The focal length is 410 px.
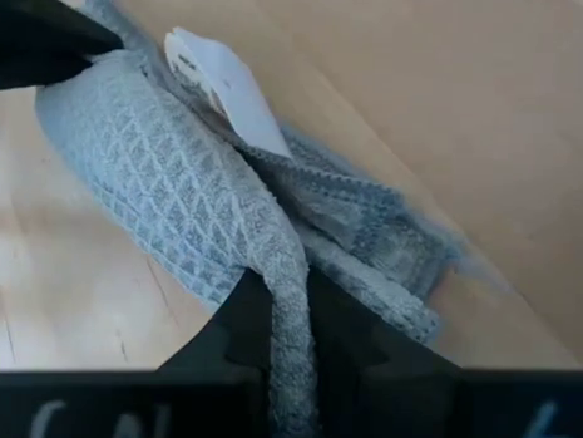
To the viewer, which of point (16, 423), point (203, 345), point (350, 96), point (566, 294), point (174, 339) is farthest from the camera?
point (174, 339)

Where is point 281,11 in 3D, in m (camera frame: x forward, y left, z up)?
(0.130, 0.003, 0.066)

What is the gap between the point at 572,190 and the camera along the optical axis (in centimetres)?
8.8

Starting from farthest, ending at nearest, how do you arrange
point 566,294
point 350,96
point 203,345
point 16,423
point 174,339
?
1. point 174,339
2. point 350,96
3. point 566,294
4. point 203,345
5. point 16,423

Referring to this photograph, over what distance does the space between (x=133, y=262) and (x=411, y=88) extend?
5.13 inches

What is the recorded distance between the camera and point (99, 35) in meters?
0.18

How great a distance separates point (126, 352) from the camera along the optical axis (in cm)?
17.1

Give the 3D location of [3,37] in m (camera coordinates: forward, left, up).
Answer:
(0.156, 0.119, 0.075)

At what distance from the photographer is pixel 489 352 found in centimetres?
9.8

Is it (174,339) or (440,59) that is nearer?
(440,59)

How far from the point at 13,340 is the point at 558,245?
273 mm

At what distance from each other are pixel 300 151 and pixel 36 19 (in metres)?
0.13

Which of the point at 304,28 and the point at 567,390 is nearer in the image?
the point at 567,390

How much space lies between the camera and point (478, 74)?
0.329 ft

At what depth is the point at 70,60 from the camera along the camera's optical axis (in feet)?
0.58

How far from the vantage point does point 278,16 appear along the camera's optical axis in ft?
0.43

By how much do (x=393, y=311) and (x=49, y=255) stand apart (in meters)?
0.20

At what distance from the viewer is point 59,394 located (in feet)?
0.11

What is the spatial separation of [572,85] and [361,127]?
4.6cm

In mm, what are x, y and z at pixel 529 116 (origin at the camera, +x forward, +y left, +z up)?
(94, -52, 23)

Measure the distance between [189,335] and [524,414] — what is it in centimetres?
13.0

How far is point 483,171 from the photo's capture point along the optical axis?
0.10 meters

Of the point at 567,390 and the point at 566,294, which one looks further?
the point at 566,294
